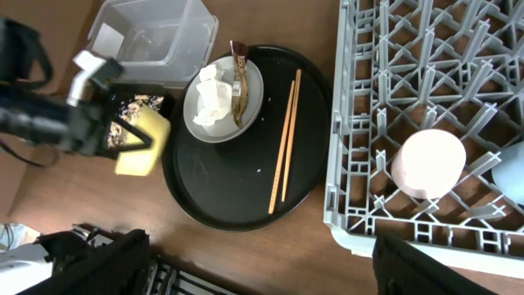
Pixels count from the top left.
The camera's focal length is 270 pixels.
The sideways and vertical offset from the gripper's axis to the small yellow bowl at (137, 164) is 19.8 cm to the left and 13.1 cm down.
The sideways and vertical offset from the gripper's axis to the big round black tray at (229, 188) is 5.8 cm to the left and 20.3 cm down.
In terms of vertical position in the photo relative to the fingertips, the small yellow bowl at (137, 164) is further up.
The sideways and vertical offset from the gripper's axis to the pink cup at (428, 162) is 17.5 cm to the right and 5.8 cm down.
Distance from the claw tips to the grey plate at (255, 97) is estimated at 42.4 cm.
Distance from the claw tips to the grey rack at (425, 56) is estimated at 38.9 cm.
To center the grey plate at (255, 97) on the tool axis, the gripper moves 1.0 cm to the left and 5.1 cm down.
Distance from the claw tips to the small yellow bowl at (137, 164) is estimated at 38.5 cm.
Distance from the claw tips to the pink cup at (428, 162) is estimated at 25.3 cm.
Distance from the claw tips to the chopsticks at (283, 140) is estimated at 37.6 cm.
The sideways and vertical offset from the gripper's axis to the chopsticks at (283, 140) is 3.9 cm to the right and 11.2 cm down.
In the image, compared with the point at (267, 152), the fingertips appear lower.
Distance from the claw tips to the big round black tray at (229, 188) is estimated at 40.1 cm.
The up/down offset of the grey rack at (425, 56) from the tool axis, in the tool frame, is 3.3 cm up.
